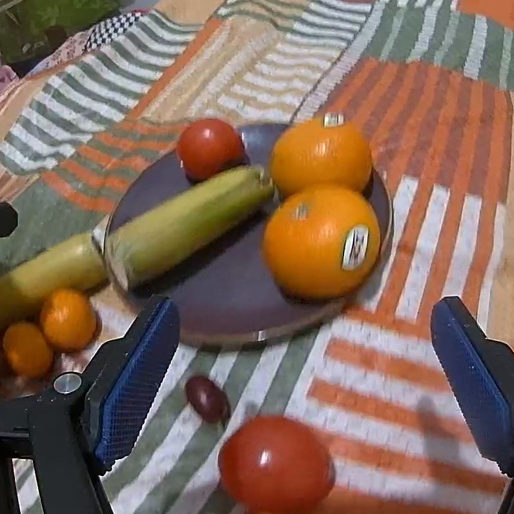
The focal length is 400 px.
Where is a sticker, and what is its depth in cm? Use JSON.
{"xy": [355, 245], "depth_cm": 18.9}
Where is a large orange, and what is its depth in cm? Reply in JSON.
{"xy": [319, 245], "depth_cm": 19.1}
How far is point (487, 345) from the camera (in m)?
0.083
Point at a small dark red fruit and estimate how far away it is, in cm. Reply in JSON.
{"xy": [208, 400], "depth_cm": 17.5}
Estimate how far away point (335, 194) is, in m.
0.206
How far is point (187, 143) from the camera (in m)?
0.280
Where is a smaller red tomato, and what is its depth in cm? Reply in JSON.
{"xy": [208, 149], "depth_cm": 27.6}
